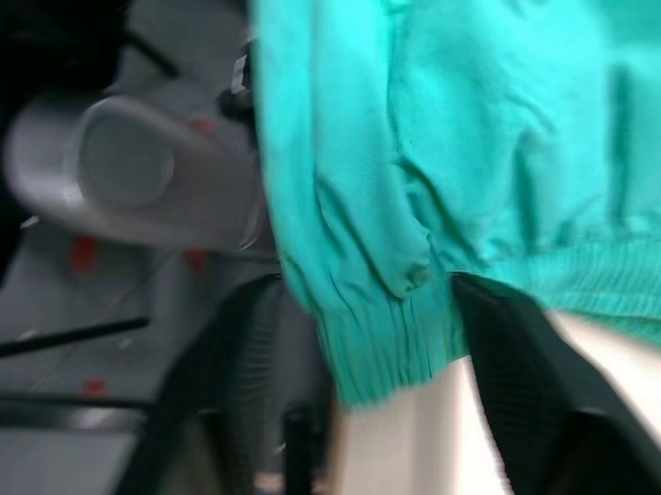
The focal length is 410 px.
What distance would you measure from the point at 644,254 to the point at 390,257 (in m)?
0.071

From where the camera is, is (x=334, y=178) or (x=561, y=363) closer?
(x=561, y=363)

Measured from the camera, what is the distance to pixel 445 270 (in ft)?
0.348

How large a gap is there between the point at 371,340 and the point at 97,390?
0.976 m

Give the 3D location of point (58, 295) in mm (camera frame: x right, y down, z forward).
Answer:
(-582, 105, 879)

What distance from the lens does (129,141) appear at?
257mm

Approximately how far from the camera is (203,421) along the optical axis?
2.37 inches

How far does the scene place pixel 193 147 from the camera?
0.961 ft

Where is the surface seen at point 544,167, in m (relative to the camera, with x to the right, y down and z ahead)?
(0.057, -0.021, 0.105)

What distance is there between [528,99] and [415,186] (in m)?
0.036

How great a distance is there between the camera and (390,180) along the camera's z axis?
0.100 m

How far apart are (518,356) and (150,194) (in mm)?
262

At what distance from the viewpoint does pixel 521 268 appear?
110 millimetres

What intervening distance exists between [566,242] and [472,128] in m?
0.041

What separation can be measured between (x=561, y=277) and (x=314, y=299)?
68 millimetres

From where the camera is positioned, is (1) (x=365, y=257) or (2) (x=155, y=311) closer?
(1) (x=365, y=257)

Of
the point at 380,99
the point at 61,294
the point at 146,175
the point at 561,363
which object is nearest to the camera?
the point at 561,363

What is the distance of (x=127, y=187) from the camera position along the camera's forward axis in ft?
0.868

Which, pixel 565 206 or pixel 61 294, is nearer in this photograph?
pixel 565 206

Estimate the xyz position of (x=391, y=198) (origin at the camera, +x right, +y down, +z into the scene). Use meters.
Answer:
(0.016, -0.012, 0.100)

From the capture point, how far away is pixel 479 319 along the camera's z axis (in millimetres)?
85

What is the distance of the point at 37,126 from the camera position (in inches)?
9.62

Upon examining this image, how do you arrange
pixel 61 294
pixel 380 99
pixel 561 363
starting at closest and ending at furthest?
pixel 561 363 < pixel 380 99 < pixel 61 294
